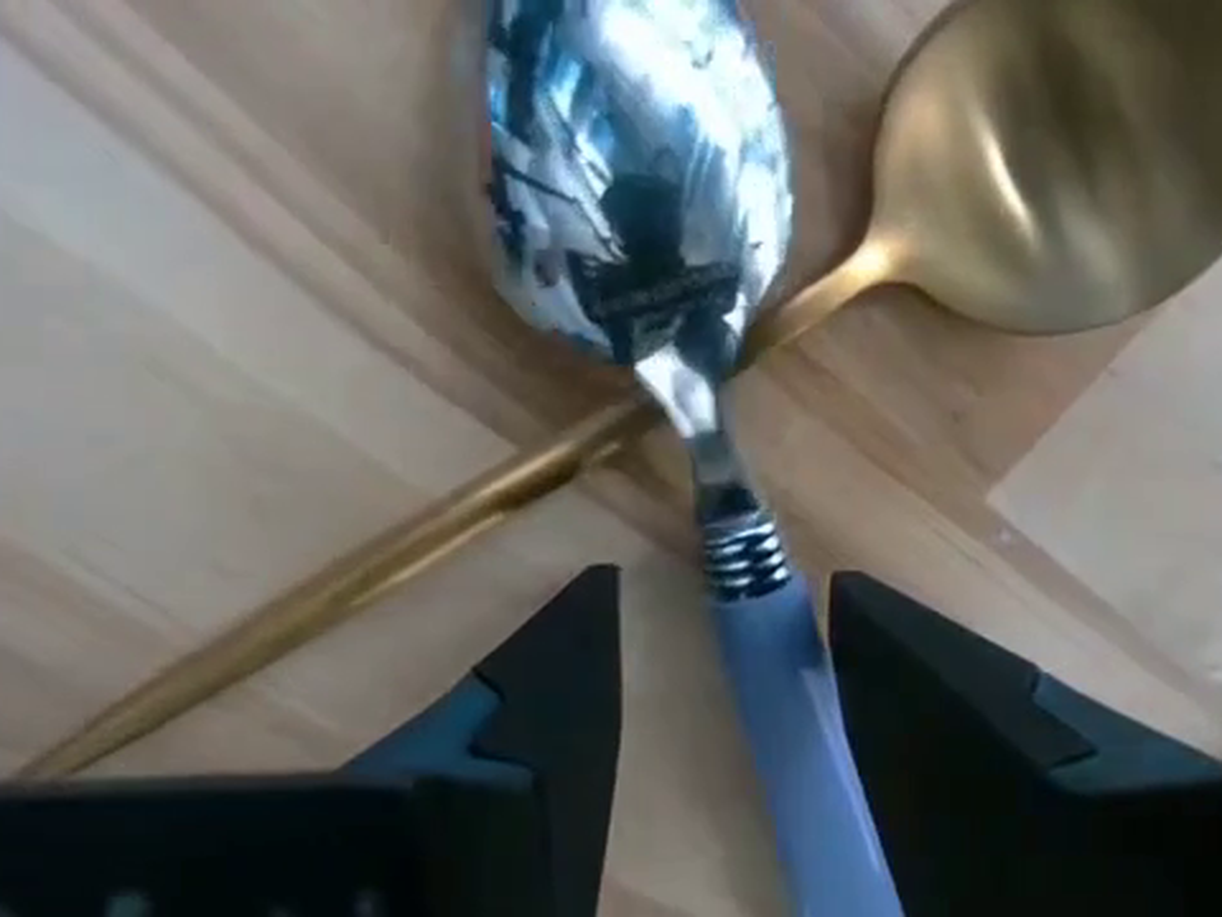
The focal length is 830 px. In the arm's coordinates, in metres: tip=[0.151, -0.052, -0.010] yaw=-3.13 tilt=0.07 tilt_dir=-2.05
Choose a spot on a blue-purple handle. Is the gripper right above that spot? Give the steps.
Blue-purple handle: at (759, 635)
Going straight down, the gripper lands at: (748, 599)
Offset right in the image ≈ 0.000 m
Offset up in the image ≈ 0.000 m
Image right, in the arm's axes = (cos(yaw), sin(yaw)) = (cos(-3.13), sin(-3.13)) = (-1.000, -0.012)
Image up, in the arm's axes = (-sin(yaw), cos(yaw)) = (0.012, -1.000)
Move = offset right × image right + offset up × image up = 0.000 × (-1.000, -0.012) + 0.000 × (0.012, -1.000) = (0.000, 0.000) m
New position = tip + move = (0.151, -0.052) + (0.000, 0.000) = (0.151, -0.052) m
Distance to move = √(0.000² + 0.000²) = 0.000 m
Lined up (within 0.02 m)? 0.000 < 0.02, so yes
